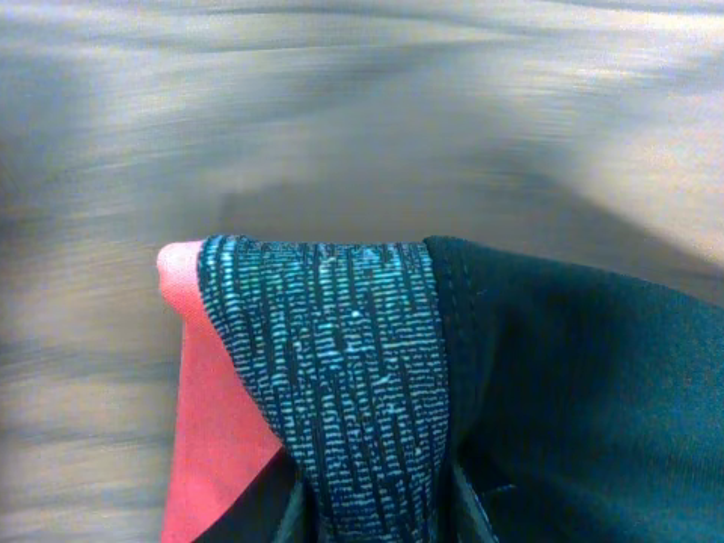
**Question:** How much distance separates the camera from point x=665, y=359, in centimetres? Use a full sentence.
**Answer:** Relative to the camera, point x=665, y=359 sits at a depth of 9.6 centimetres.

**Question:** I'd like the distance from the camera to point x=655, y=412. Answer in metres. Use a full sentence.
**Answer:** Point x=655, y=412 sits 0.096 metres from the camera.

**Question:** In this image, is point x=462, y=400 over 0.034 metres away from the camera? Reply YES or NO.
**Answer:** YES.

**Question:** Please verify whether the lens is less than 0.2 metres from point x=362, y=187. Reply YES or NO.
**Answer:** YES.

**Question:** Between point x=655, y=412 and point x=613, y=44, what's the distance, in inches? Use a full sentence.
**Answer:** A string stretched from point x=655, y=412 to point x=613, y=44 would measure 3.5 inches.

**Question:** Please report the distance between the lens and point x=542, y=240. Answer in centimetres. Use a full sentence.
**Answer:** Relative to the camera, point x=542, y=240 sits at a depth of 11.2 centimetres.

